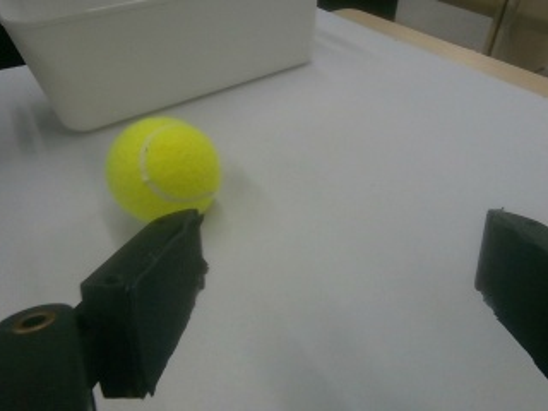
For this image, is the camera closer to the ball at (163, 168) or not, when compared with the bin wall at (158, 52)?
[1] No [2] Yes
[2] Yes
How far are the surface at (509, 343) and the bin wall at (158, 52) from each other?
[1] 6.9 inches [2] 3.7 inches [3] 13.0 inches
[3] 13.0 inches
The surface at (466, 379) closer than the surface at (16, 247)?
[1] No [2] Yes
[2] Yes
